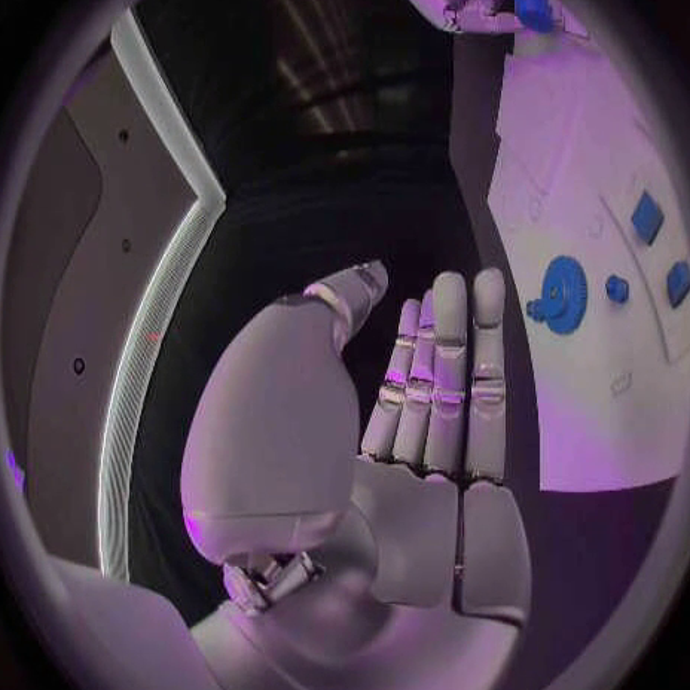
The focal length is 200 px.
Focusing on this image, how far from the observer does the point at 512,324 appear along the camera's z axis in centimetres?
24.5

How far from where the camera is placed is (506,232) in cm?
24.3

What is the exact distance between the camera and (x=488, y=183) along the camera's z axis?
0.939 ft

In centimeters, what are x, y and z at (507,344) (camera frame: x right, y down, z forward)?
(26.2, -0.1, 26.0)

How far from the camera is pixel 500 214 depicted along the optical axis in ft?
0.83

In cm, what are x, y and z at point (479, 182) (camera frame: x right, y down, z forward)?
(29.9, -29.3, 33.2)

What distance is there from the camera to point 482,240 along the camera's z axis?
36.1 centimetres

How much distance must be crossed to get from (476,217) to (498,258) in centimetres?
16.0

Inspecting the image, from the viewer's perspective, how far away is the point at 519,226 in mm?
198

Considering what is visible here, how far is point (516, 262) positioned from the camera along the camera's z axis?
22.0 cm

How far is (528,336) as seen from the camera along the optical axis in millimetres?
192

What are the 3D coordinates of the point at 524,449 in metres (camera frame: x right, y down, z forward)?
(0.237, 0.113, 0.188)

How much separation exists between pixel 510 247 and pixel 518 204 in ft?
0.19

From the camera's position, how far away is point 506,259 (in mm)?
256
